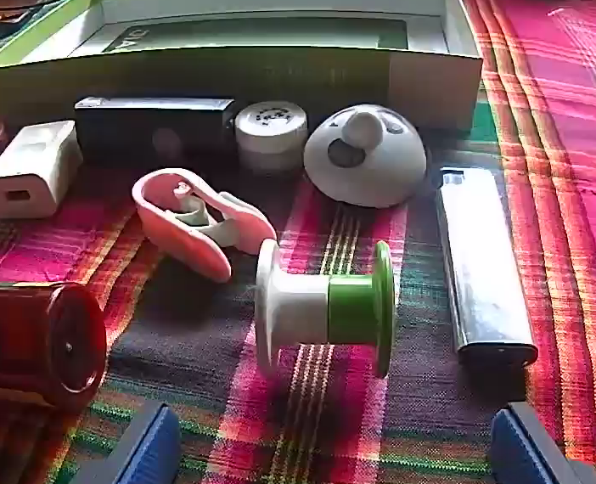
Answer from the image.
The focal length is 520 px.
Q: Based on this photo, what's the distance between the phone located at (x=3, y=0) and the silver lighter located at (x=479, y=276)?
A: 0.486m
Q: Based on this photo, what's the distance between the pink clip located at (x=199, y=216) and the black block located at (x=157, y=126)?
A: 0.048m
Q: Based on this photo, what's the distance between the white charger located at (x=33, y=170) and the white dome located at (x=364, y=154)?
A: 0.120m
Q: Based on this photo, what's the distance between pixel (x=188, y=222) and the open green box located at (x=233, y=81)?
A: 0.078m
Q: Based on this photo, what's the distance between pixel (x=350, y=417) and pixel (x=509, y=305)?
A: 0.052m
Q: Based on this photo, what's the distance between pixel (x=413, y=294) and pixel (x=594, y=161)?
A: 0.114m
